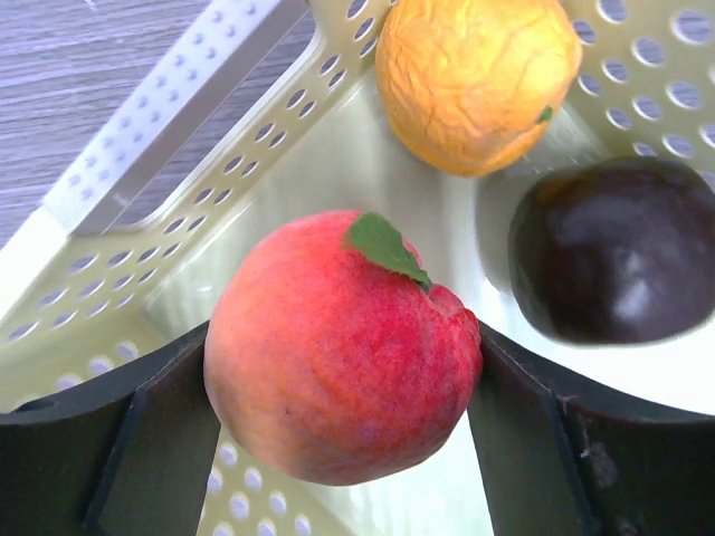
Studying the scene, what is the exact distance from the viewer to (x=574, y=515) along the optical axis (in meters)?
0.072

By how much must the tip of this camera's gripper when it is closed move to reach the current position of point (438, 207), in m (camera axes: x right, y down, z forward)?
(0.037, -0.044, 0.027)

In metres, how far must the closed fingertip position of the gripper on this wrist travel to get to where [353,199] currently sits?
0.056

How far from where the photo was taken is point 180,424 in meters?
0.101

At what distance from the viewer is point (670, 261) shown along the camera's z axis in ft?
0.389

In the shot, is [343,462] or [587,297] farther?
[587,297]

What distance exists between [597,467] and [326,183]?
0.139m

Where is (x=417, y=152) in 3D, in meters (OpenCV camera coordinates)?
(0.022, -0.040, 0.147)

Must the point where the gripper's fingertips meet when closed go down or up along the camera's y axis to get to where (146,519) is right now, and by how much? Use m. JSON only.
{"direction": "down", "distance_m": 0.031}

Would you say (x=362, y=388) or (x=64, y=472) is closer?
(x=64, y=472)

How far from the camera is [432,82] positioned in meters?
0.117

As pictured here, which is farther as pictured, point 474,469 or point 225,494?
point 474,469

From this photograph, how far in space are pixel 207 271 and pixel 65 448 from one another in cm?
13.3

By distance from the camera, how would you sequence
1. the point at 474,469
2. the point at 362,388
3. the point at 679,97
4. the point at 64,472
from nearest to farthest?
the point at 64,472
the point at 362,388
the point at 679,97
the point at 474,469

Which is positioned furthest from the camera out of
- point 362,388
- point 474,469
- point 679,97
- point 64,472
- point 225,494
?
point 474,469

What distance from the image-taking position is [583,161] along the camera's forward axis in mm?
169

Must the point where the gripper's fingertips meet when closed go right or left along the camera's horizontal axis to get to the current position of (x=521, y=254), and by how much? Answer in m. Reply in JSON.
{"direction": "right", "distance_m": 0.057}

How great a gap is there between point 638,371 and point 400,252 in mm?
139

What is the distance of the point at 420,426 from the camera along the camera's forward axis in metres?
0.097

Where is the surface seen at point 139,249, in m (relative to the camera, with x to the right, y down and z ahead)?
(-0.069, -0.008, 0.141)

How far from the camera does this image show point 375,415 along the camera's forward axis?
0.093 m

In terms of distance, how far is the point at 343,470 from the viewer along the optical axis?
0.323ft

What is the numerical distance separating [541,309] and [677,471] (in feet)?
0.295

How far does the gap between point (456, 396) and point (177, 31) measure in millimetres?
171

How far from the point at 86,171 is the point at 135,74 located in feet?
0.326

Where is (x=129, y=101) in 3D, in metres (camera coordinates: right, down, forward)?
(-0.050, -0.038, 0.097)

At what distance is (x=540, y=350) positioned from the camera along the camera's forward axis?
184 millimetres
